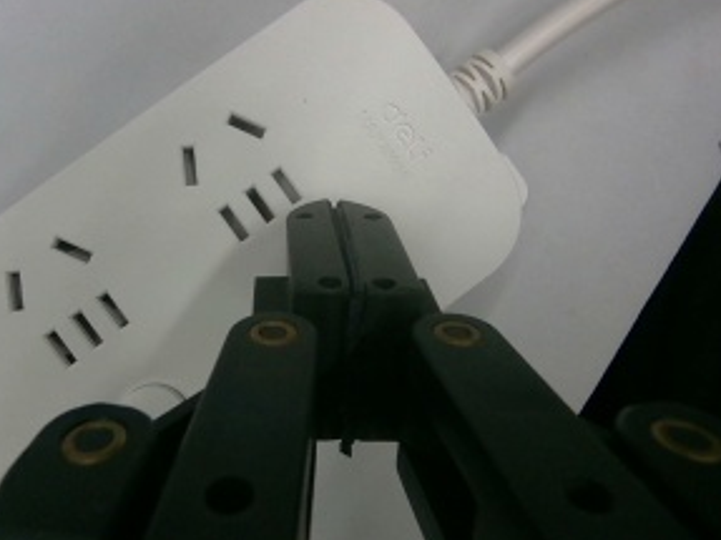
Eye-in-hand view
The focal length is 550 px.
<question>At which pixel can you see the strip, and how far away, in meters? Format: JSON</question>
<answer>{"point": [141, 222], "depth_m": 0.10}</answer>
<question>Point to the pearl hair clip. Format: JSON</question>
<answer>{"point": null}</answer>
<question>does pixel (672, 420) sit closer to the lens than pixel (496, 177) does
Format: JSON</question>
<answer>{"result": true}</answer>
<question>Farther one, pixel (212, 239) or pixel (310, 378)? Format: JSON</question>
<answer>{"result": "pixel (212, 239)"}</answer>
